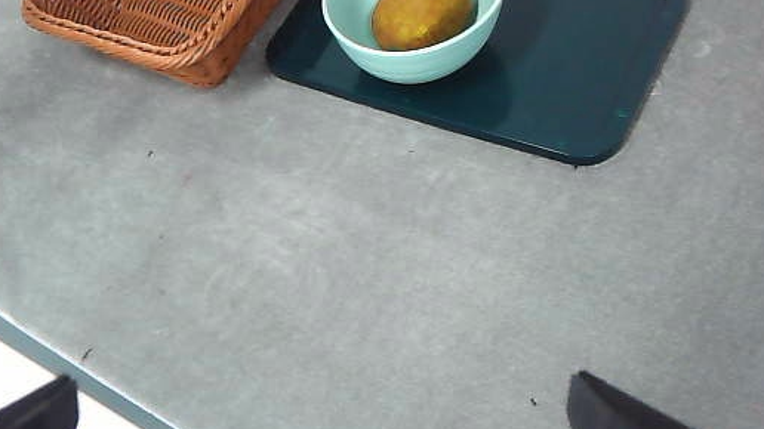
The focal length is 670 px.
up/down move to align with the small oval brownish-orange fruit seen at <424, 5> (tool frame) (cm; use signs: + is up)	5.4
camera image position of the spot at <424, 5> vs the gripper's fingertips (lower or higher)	higher
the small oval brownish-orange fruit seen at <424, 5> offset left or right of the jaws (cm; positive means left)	-6.6
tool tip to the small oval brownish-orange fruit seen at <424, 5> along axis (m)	0.359
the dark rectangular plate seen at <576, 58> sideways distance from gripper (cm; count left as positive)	-16.8
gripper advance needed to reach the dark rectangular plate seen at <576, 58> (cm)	35.1
